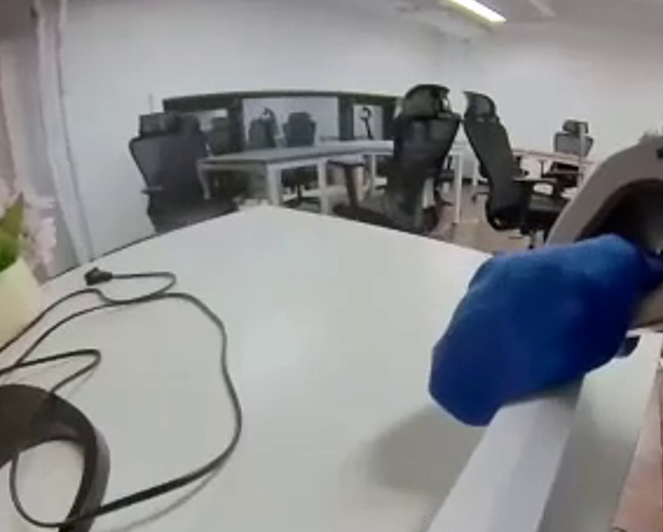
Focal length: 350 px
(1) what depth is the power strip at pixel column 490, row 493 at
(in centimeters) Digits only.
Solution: 8.5
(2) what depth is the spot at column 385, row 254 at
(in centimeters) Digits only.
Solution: 47.7
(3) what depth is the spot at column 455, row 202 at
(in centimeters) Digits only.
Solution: 362.1
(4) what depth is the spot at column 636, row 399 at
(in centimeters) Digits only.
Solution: 16.7
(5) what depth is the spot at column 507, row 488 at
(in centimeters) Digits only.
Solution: 8.5
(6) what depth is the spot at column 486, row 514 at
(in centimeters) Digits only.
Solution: 7.8
